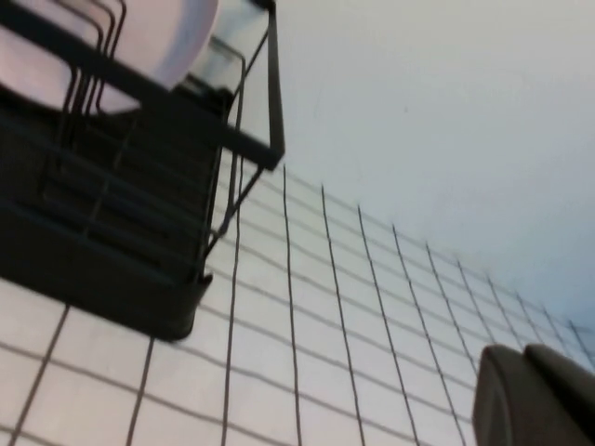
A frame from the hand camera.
How far does the rack near x=111, y=233 lie from the point of view of this shot?
Answer:
31.4 centimeters
How far back from the lens is the spot at pixel x=189, y=353?
Answer:
30.2 centimeters
quick check: the gridded table near x=325, y=344 or the spot at pixel x=222, y=371 closer to cam?
Answer:
the spot at pixel x=222, y=371
Identify the one closer to the camera: the spot at pixel x=456, y=208 or the spot at pixel x=359, y=306.
Answer:
the spot at pixel x=359, y=306
What is the distance between the camera and the spot at pixel x=557, y=136?
Answer:
51.2 centimeters
